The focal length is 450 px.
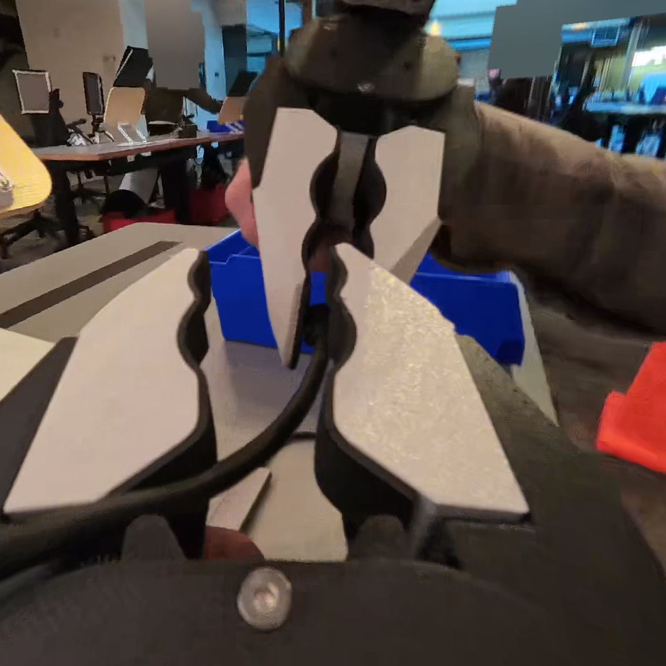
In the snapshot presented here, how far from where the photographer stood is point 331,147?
0.161 meters

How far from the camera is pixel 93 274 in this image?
0.644 meters

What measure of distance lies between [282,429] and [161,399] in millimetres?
26

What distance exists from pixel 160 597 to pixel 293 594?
15mm

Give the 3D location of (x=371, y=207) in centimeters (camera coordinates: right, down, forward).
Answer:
(1.3, -4.8, 16.9)

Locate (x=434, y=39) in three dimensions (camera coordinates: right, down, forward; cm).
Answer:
(4.2, -12.6, 18.7)

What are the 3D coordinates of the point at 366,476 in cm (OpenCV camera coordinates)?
(0.4, 2.1, 7.1)

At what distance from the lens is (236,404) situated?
1.246 feet

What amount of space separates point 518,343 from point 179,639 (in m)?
0.368

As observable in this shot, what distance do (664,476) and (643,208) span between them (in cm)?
135.0

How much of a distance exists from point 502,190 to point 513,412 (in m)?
0.215

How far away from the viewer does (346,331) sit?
0.319 ft

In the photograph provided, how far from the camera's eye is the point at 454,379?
87mm

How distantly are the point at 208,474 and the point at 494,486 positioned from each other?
1.66 inches

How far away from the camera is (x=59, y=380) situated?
76mm

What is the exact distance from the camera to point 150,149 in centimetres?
239.7

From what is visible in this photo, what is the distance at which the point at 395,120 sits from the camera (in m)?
0.174

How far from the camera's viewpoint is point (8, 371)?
15.75 inches
